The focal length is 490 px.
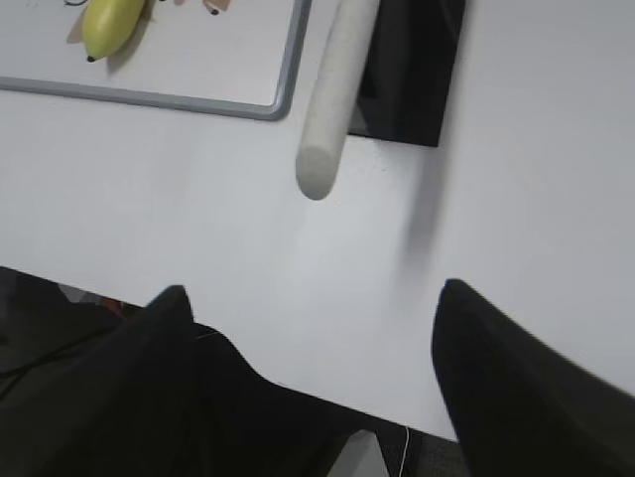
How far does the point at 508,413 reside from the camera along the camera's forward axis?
3.22 inches

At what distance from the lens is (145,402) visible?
0.299ft

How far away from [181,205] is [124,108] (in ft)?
0.327

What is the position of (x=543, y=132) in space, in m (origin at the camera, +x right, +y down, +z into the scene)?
(0.148, -0.058, 0.324)

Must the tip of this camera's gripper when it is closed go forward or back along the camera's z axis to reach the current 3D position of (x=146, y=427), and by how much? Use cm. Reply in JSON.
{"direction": "back", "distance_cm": 2.9}

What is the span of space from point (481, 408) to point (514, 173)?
0.259 meters

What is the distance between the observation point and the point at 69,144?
1.346 ft

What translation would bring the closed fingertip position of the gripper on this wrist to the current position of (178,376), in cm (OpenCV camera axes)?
(-3.0, 0.9, -1.3)

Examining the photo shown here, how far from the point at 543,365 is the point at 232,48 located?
35.7 centimetres

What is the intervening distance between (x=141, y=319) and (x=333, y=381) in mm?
252

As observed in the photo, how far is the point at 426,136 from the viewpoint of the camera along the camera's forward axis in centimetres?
33.9

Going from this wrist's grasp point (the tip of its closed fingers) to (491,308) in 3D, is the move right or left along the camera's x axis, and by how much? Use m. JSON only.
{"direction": "right", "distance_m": 0.037}

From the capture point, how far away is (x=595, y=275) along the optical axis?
0.303 meters

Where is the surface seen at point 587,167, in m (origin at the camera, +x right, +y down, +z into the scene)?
(0.172, -0.034, 0.314)

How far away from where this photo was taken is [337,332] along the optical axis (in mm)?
334

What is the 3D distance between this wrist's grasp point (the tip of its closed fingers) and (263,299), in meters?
0.234

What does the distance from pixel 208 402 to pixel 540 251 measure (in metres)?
0.246

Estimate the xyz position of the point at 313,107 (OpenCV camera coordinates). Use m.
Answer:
(-0.003, -0.047, 0.206)

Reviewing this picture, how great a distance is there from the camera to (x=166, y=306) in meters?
0.103

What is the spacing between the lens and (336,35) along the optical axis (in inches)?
8.35

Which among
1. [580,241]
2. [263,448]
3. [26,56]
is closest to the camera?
[580,241]

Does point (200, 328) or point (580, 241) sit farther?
point (200, 328)

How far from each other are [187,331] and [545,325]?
0.260 m

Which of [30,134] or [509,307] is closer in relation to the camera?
[509,307]

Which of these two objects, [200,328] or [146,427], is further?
[200,328]

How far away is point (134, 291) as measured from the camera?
37.5 centimetres

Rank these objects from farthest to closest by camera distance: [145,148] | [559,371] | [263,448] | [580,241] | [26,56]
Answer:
[26,56]
[145,148]
[263,448]
[580,241]
[559,371]
